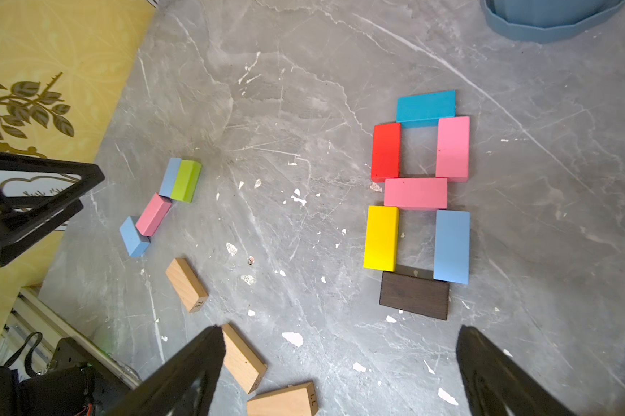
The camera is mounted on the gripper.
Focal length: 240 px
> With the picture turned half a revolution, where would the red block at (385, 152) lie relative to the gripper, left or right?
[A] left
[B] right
A
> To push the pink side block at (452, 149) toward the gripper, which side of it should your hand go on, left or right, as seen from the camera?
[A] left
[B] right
B
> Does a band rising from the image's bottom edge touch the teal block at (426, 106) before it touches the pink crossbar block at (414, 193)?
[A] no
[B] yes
A
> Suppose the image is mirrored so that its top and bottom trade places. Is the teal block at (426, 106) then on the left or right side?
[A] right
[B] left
A
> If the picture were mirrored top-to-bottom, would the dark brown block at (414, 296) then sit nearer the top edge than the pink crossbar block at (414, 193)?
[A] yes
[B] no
A
